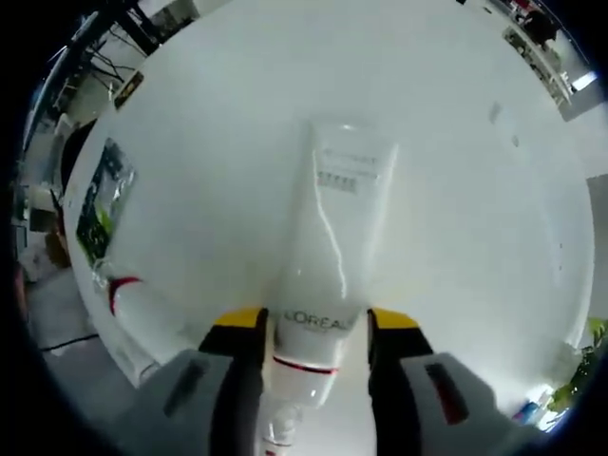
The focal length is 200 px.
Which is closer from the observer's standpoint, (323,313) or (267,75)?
(323,313)

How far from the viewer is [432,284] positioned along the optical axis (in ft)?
0.397

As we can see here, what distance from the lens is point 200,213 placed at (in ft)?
0.413

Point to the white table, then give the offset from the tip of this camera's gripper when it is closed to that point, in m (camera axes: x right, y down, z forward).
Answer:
[475, 237], offset (0.120, -0.043, -0.005)

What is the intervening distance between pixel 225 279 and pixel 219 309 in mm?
24

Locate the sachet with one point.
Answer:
[103,199]

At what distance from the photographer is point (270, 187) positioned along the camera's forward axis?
0.415ft

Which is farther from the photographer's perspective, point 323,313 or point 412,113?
point 412,113

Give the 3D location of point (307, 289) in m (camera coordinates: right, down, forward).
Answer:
(-0.004, 0.037, 0.106)

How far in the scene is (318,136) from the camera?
0.411 feet

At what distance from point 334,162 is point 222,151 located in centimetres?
8.2

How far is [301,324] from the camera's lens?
0.312ft

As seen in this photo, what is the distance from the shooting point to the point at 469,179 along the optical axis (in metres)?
0.126

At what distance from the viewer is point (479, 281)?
12.0 cm

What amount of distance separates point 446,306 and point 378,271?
0.229ft

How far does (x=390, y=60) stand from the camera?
13.5 centimetres

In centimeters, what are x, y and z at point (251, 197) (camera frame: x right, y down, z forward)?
(-4.2, -1.7, 12.6)

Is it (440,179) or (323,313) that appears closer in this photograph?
(323,313)

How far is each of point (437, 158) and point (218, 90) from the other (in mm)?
194
